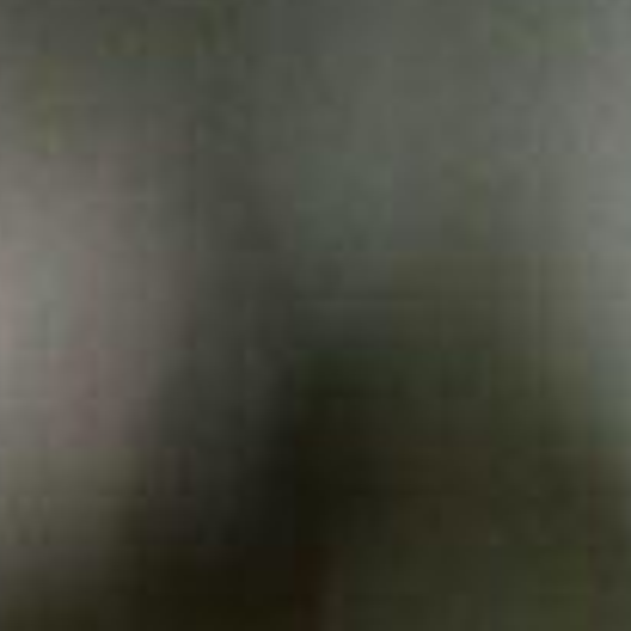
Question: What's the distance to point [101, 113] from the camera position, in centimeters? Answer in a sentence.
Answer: The camera is separated from point [101, 113] by 7.6 centimeters.

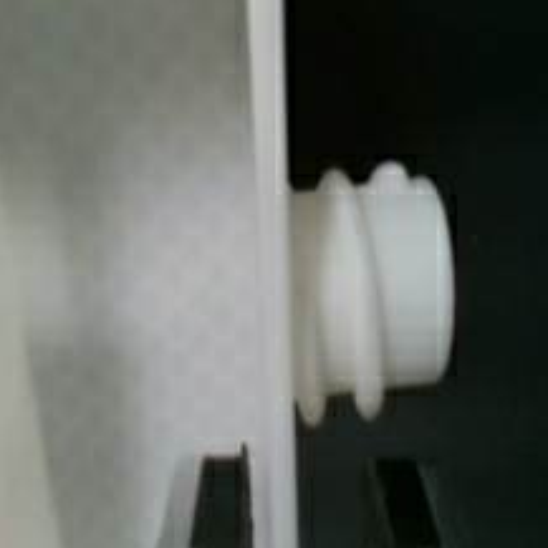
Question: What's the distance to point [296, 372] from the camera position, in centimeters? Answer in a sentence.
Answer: The camera is separated from point [296, 372] by 6.3 centimeters.

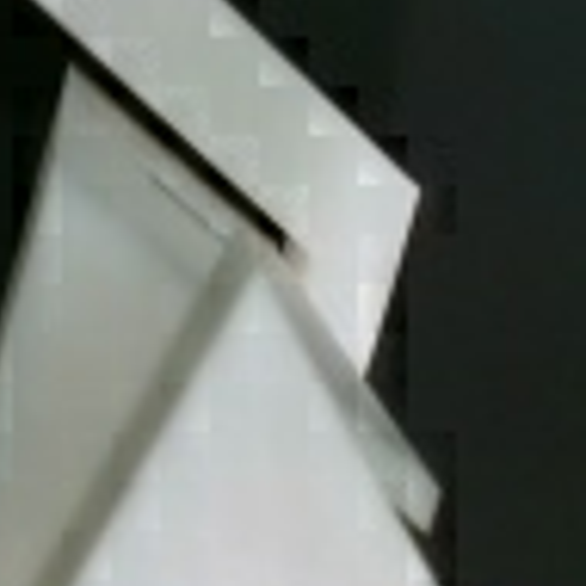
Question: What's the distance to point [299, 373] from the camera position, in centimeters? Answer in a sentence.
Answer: The camera is separated from point [299, 373] by 9.2 centimeters.

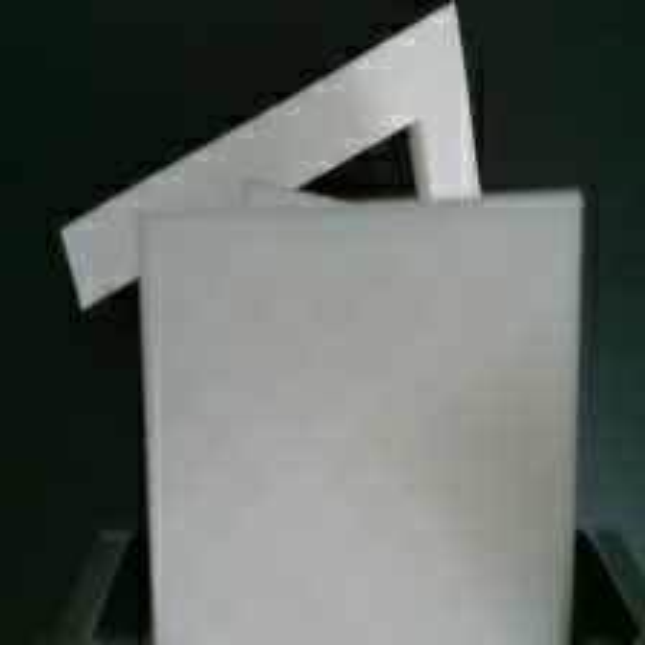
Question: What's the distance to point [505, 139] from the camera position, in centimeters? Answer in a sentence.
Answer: The camera is separated from point [505, 139] by 22.0 centimeters.

